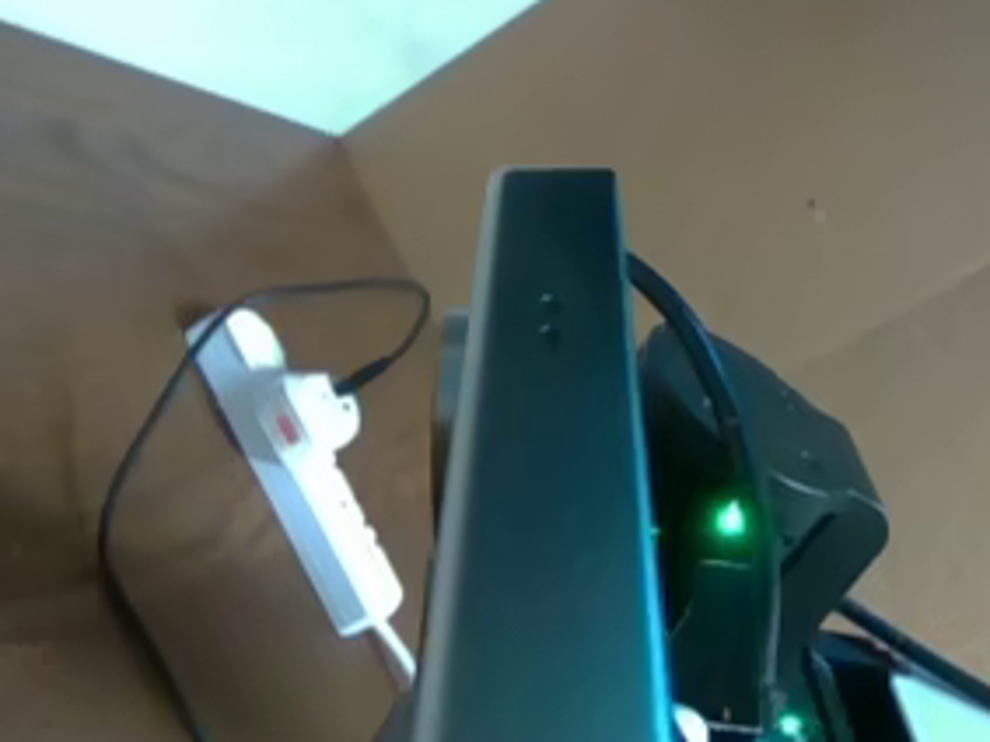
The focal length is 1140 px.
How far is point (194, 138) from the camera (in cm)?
83.5
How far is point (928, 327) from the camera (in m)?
0.991
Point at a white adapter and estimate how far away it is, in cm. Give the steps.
Pixel: (292, 421)
Edge pixels: (237, 313), (394, 606)
Span in the image = sqrt((394 - 237)**2 + (606 - 313)**2) = 332 px
True span ~ 20.2 cm
Depth = focal length * true span / span in the image = 1140 * 20.2 / 332 = 69.4 cm
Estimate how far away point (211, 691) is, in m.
0.543
